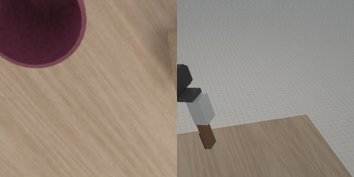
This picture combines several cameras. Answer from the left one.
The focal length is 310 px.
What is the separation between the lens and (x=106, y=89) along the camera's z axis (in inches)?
13.02

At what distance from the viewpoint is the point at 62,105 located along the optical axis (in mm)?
348

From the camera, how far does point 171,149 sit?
14.62 inches

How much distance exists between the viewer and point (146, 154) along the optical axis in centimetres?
37.9
